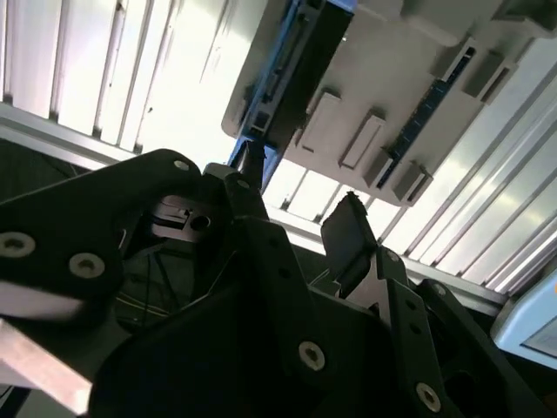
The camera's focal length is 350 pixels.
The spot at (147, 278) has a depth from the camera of 1398 mm.
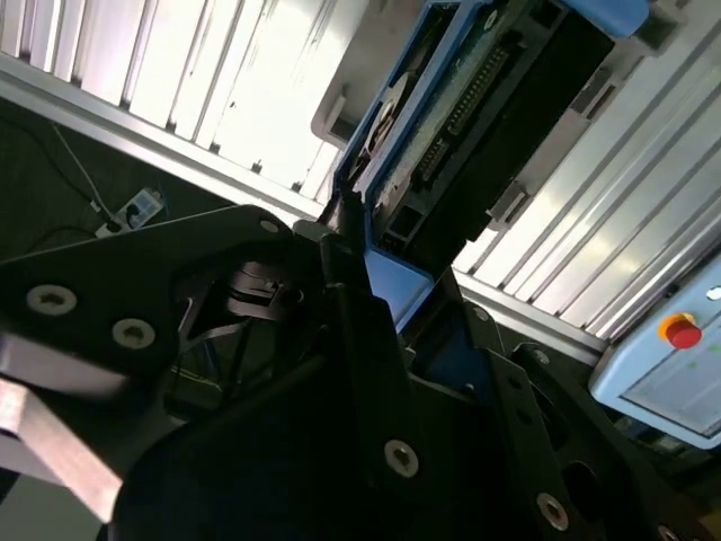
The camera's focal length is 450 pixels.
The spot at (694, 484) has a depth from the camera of 1887 mm.
